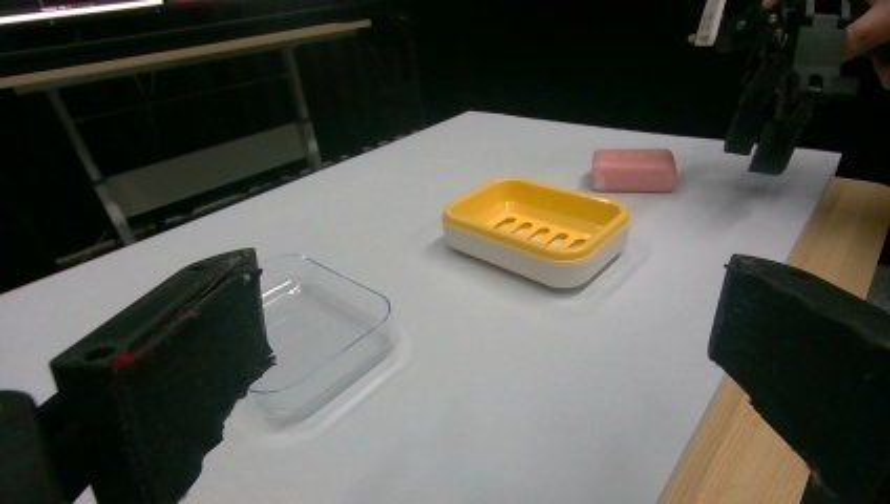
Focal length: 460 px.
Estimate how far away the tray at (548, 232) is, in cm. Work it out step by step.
Actual span: about 13.6 cm
Opposite edges: (446, 209), (617, 252)
Span in pixels = sqrt((617 - 446)^2 + (252 - 209)^2) = 176 px
Distance from the camera = focal length * actual span / span in pixels = 460 * 13.6 / 176 = 35.5 cm
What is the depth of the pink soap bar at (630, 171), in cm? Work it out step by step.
Actual span: about 7.3 cm
Opposite edges: (592, 171), (674, 171)
Span in pixels = 674 - 592 = 82 px
Distance from the camera = focal length * actual span / span in pixels = 460 * 7.3 / 82 = 41.0 cm
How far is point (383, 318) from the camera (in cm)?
28.1
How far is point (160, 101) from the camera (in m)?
1.605
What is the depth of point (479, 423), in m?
0.235
